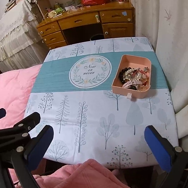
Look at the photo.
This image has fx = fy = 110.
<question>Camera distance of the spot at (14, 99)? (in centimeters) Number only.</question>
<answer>74.3</answer>
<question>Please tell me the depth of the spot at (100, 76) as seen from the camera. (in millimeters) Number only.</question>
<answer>466</answer>
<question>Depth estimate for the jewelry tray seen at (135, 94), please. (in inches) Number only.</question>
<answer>14.1</answer>
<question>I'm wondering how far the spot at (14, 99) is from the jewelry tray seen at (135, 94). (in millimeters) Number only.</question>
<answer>923</answer>
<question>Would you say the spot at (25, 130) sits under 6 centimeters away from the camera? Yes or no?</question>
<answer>no</answer>
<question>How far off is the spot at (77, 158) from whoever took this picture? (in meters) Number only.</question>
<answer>0.317</answer>
